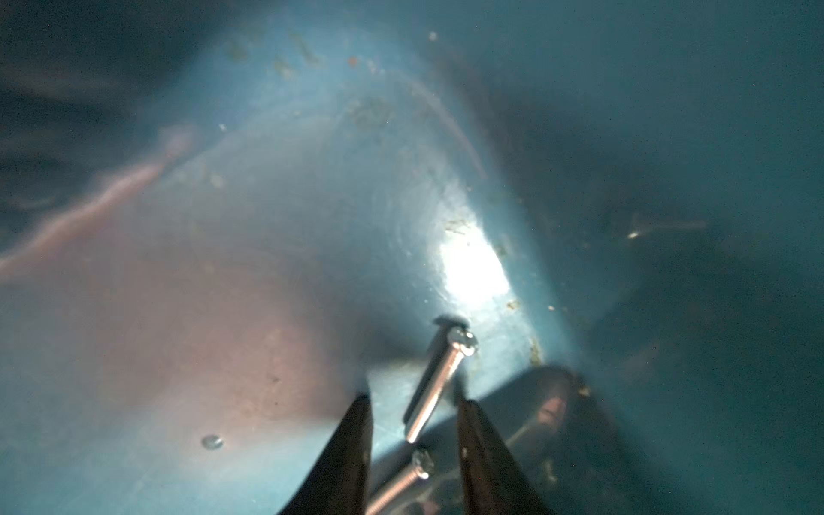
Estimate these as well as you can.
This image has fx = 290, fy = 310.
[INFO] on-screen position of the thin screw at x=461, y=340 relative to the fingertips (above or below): above
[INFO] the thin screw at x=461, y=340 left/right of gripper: right
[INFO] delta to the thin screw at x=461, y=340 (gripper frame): 1.5 cm right / 2.6 cm up / 0.6 cm forward
